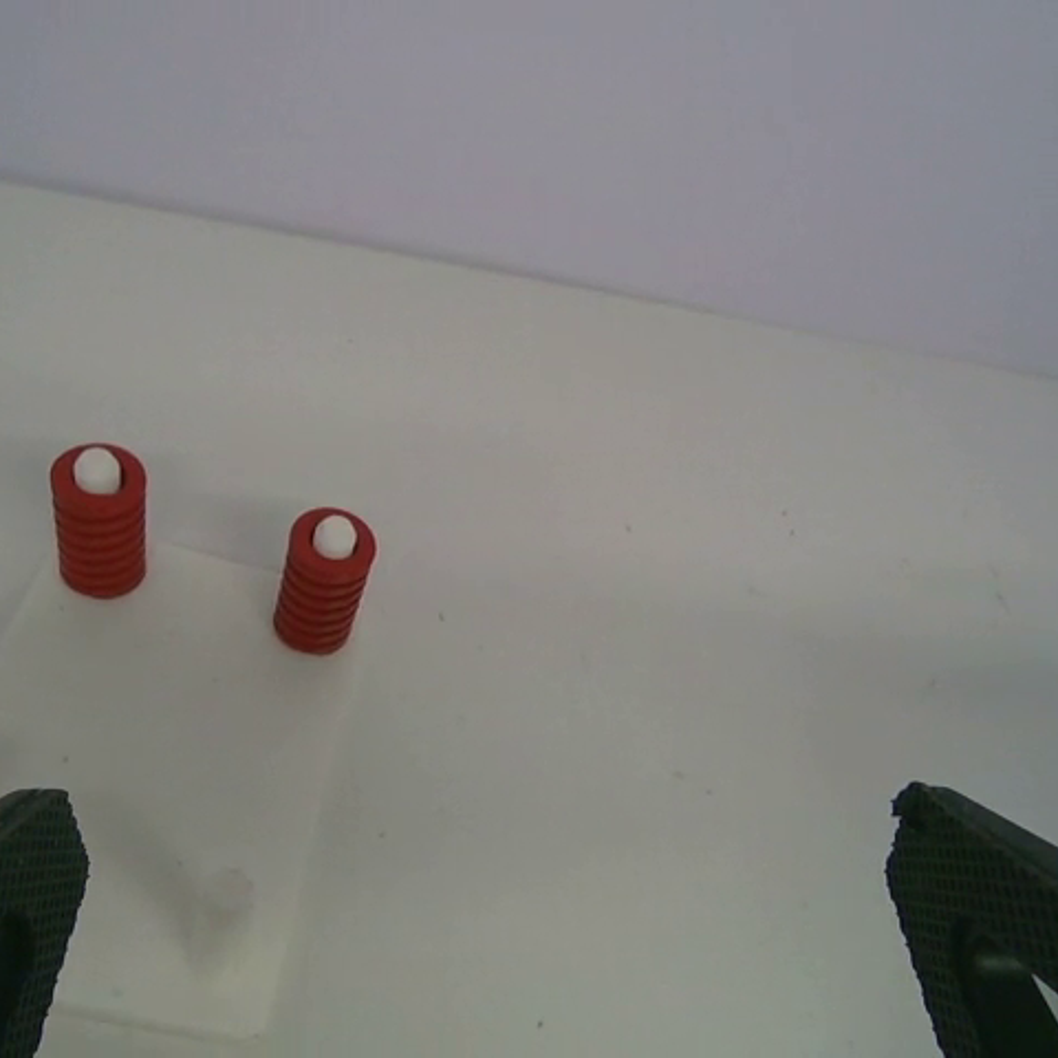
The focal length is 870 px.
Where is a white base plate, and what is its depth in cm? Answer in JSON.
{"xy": [157, 704], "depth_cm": 29.8}
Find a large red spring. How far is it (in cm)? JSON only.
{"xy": [100, 512], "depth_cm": 28.0}
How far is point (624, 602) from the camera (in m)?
0.400
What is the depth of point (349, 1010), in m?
0.262
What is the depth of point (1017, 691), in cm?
43.5
